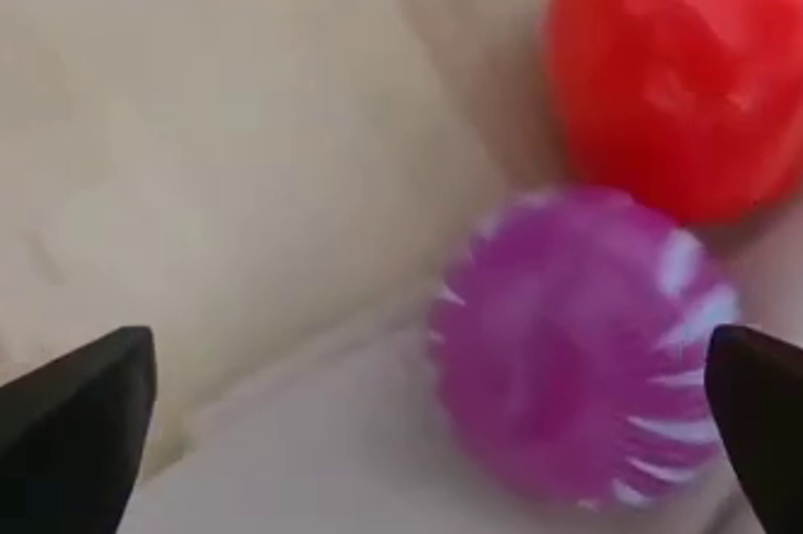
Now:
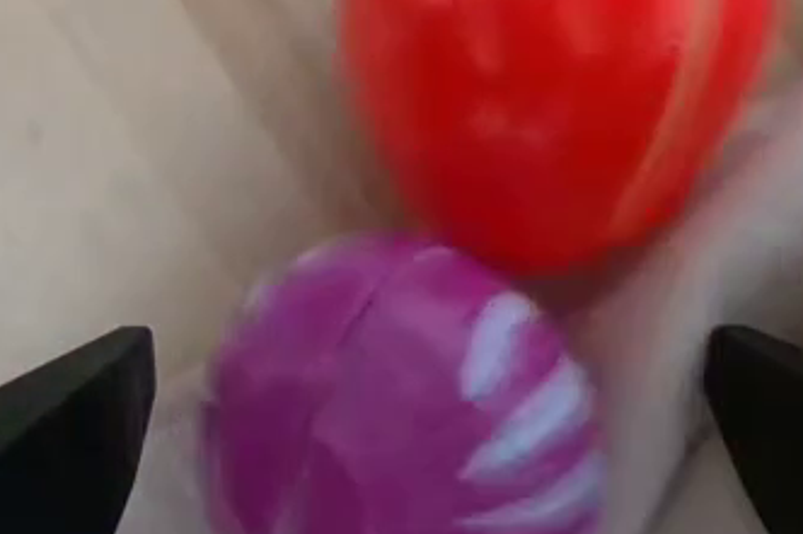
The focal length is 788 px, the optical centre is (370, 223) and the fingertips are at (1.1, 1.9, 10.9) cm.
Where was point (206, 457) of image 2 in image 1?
[446, 342]
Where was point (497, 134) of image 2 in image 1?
[671, 119]
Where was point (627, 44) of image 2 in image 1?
[775, 60]
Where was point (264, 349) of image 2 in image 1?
[496, 264]
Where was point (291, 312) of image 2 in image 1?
[517, 239]
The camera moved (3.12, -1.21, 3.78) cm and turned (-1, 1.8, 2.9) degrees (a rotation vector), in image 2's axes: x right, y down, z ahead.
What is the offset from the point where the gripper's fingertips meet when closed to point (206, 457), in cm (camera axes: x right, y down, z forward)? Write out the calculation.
In image 1: (446, 342)
Lens distortion: small
With the camera's turn undone = (446, 342) rotated by (1, -1.8, -2.9) degrees = (426, 324)
Disparity in x = 426 - 206 = 220 px
Pixels from centre = 426 - 370 = 56 px
Depth = (focal length * move right - pixels from centre * move ahead) / disparity = (788 * 3.12 - 56 * 3.78) / 220 = (2458.56 - 211.68) / 220 = 2246.88 / 220 = 10.2 cm
Right of the camera = (x - centre x) * depth / focal length = (206 - 370) * 10.2 / 788 = -2.1 cm
Down from the camera = (y - centre y) * depth / focal length = (457 - 223) * 10.2 / 788 = 3.0 cm
Offset = (right, down, depth) - fingertips = (-2.1, 3.0, 10.2) - (1.1, 1.9, 10.9) = (-3.2, 1.1, -0.7) cm
Between the fingers? maybe
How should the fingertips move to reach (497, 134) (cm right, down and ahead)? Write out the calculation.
In image 1: (671, 119)
Lens distortion: small
With the camera's turn undone = (671, 119) rotated by (1, -1.8, -2.9) degrees = (638, 92)
Disparity in x = 638 - 497 = 141 px
Pixels from centre = 638 - 370 = 268 px
Depth = (focal length * move right - pixels from centre * move ahead) / disparity = (788 * 3.12 - 268 * 3.78) / 141 = (2458.56 - 1013.04) / 141 = 1445.52 / 141 = 10.3 cm
Right of the camera = (x - centre x) * depth / focal length = (497 - 370) * 10.3 / 788 = 1.7 cm
Down from the camera = (y - centre y) * depth / focal length = (134 - 223) * 10.3 / 788 = -1.2 cm
Offset = (right, down, depth) - fingertips = (1.7, -1.2, 10.3) - (1.1, 1.9, 10.9) = (0.6, -3.1, -0.6) cm
Between the fingers? no
